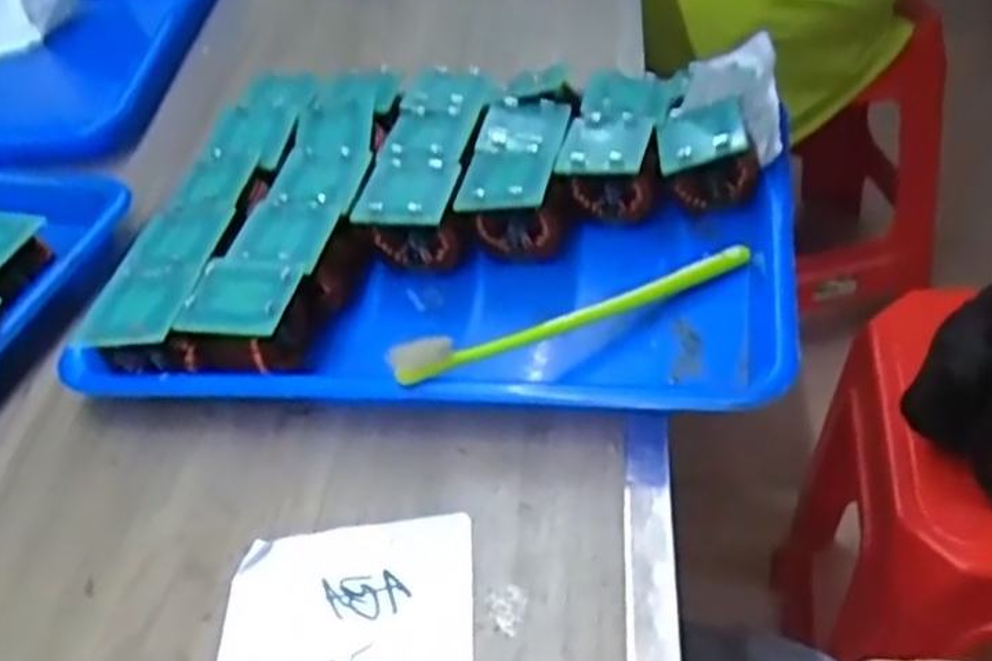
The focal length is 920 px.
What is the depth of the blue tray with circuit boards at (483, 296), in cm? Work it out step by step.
Opposite edges: (57, 376), (791, 187)
Actual size: about 39.7 cm
Apparent size = sqrt((791 - 57)^2 + (376 - 187)^2) = 758 px
Distance = focal length * actual size / apparent size = 920 * 39.7 / 758 = 48.2 cm
